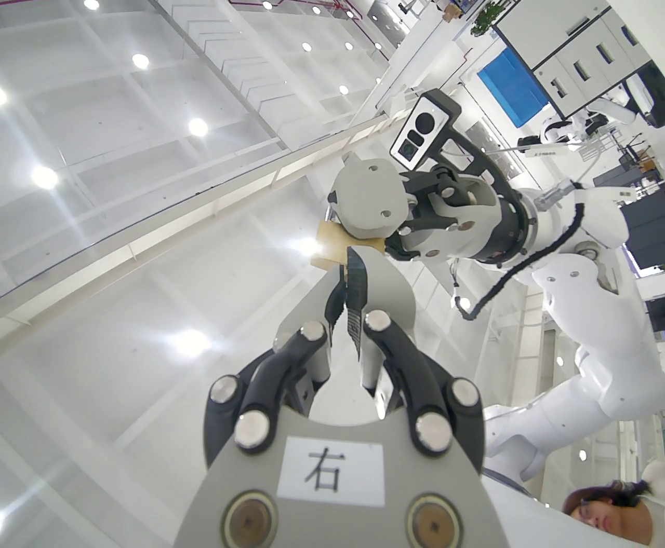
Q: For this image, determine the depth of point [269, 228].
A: 3470 mm or so.
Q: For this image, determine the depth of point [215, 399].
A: 76 mm or so.
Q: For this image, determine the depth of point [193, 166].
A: 3144 mm or so.
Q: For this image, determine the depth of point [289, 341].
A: 93 mm or so.
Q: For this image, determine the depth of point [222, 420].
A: 72 mm or so.
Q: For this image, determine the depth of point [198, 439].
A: 2080 mm or so.
